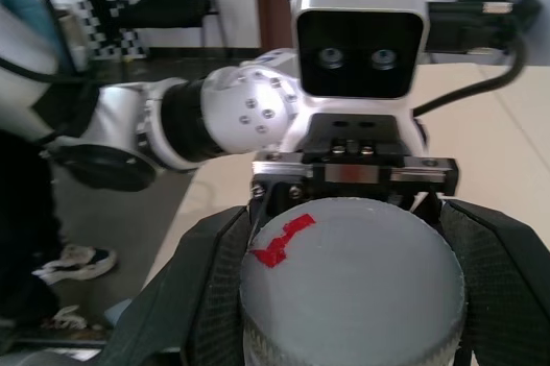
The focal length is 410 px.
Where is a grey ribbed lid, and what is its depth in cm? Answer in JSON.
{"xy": [355, 314], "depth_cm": 7.4}
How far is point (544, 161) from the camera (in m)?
0.463
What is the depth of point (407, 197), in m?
0.146
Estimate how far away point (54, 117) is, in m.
0.260
